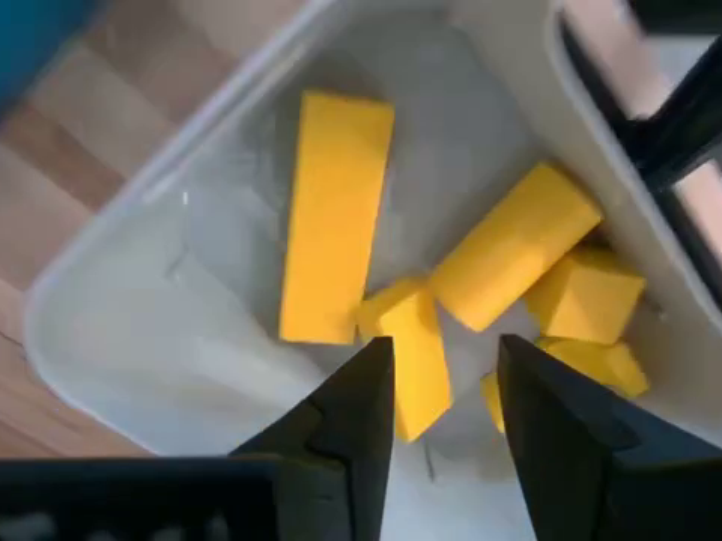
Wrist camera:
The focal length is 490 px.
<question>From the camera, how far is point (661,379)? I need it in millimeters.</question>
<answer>194 mm</answer>
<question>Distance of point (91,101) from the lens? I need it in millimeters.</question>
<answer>167 mm</answer>
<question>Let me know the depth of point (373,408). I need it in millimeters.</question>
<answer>74 mm</answer>
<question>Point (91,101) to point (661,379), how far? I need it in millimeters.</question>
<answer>238 mm</answer>
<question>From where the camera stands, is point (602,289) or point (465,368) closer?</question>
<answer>point (602,289)</answer>
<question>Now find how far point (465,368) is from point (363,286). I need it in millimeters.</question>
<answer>74 mm</answer>
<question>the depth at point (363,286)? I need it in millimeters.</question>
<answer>180 mm</answer>
